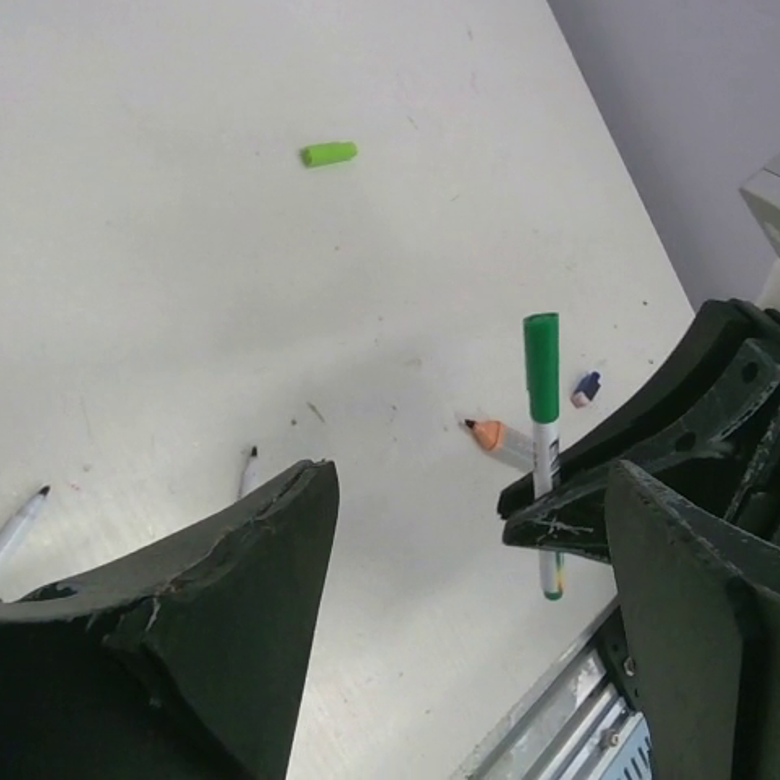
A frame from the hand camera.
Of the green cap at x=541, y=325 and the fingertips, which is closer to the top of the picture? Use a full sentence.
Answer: The green cap at x=541, y=325 is nearer the top of the picture than the fingertips.
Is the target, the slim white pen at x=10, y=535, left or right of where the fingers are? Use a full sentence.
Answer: The slim white pen at x=10, y=535 is positioned to the gripper's left.
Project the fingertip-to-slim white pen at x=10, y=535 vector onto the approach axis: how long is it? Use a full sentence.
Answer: The remaining forward travel before the fingers are even with the slim white pen at x=10, y=535 is 4.4 cm.
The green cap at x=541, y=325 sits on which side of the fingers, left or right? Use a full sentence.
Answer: Relative to my fingers, the green cap at x=541, y=325 is on my right.
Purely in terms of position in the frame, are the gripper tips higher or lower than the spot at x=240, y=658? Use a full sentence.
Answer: In the frame, the gripper tips appear higher than the spot at x=240, y=658.
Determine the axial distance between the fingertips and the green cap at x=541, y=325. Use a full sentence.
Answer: The green cap at x=541, y=325 lies ahead of the gripper tips, along the gripper axis, by 7.4 cm.
